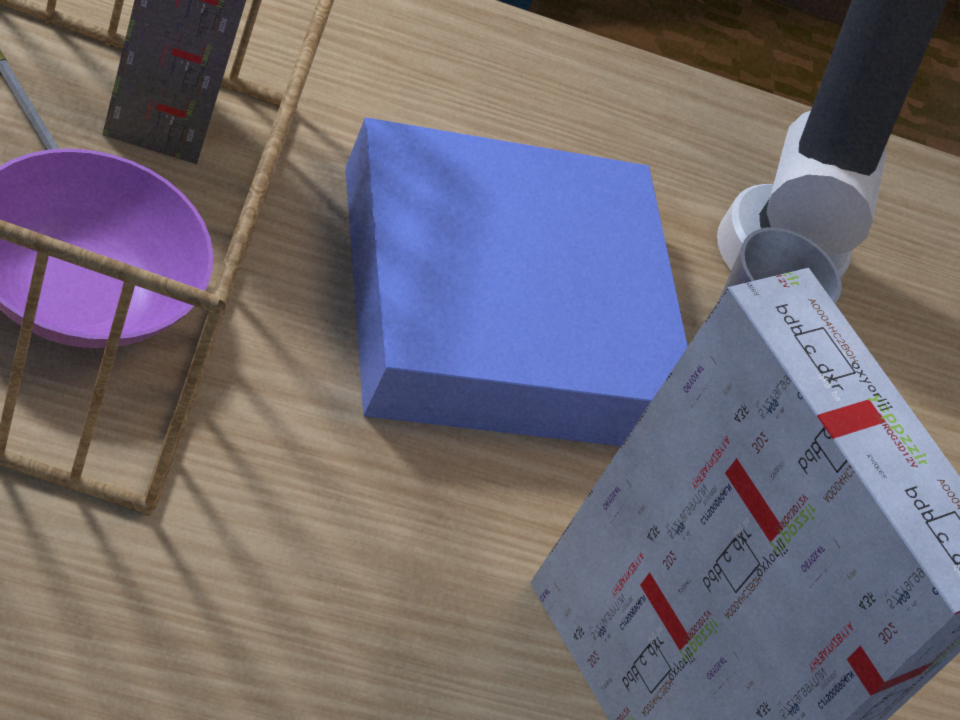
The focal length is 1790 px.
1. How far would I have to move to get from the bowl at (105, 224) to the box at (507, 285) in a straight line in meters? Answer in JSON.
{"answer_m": 0.27}
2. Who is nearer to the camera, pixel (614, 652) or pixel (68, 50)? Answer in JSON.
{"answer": "pixel (614, 652)"}
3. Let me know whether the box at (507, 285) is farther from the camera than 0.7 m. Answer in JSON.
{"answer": true}
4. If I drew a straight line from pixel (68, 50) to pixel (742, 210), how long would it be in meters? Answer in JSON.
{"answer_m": 0.52}
